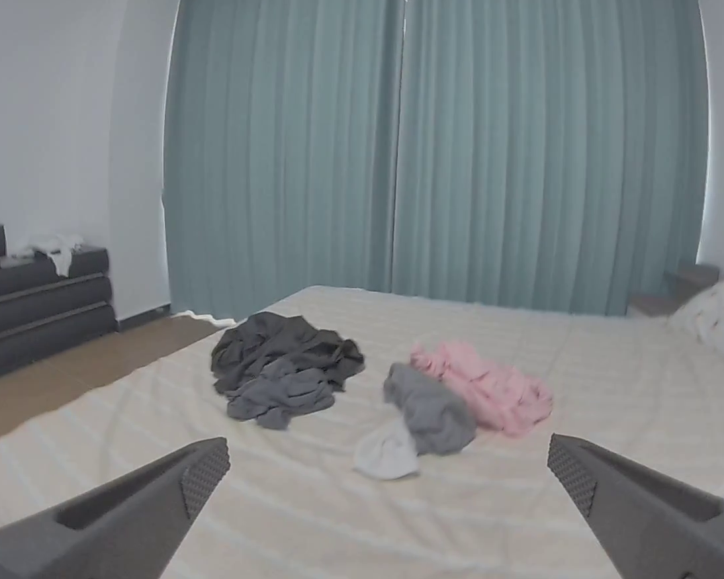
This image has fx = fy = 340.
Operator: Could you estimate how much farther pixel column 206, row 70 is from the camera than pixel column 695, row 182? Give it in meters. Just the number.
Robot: 0.65
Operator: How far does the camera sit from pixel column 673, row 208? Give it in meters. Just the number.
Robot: 1.34
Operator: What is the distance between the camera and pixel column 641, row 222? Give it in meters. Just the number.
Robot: 1.42
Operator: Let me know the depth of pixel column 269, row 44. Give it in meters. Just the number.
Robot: 1.74
